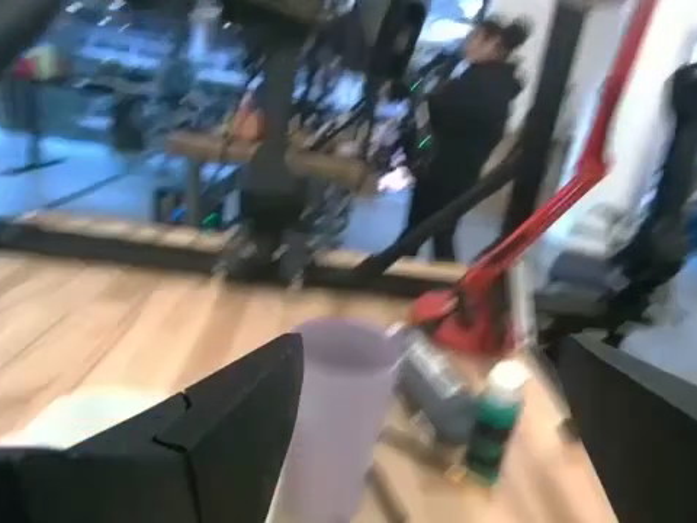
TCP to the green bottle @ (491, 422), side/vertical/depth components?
Along the gripper's own axes, the green bottle @ (491, 422) is offset from the fingertips by 6.1 cm right, 18.4 cm down and 20.7 cm forward.
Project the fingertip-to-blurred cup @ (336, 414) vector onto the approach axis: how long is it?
Depth-wise, along the approach, the blurred cup @ (336, 414) lies in front of the fingers by 13.8 cm.
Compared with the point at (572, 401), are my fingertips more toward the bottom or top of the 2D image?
The fingertips are closer to the top edge than the point at (572, 401).
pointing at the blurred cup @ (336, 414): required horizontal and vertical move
Getting the TCP in line with the blurred cup @ (336, 414) takes 4.9 cm left and 12.5 cm down.
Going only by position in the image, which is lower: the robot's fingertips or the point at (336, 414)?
The point at (336, 414) is lower in the image.
